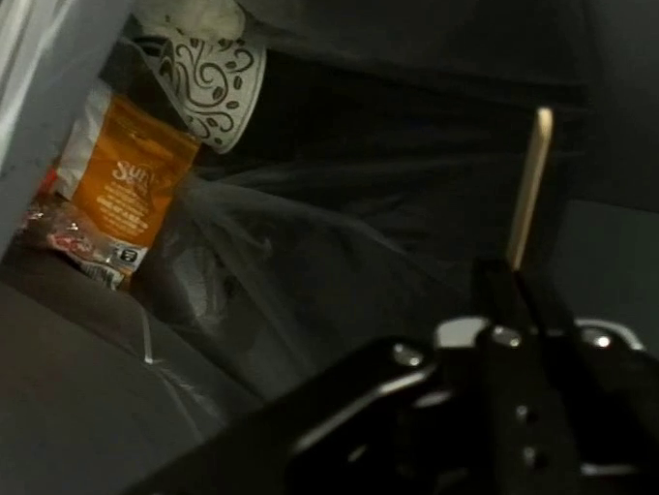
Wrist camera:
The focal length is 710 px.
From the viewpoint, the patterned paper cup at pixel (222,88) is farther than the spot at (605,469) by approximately 14.2 inches.
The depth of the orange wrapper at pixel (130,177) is 16.2 inches.
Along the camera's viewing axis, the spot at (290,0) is 16.4 inches out.
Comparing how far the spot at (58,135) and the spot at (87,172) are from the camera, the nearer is the spot at (58,135).
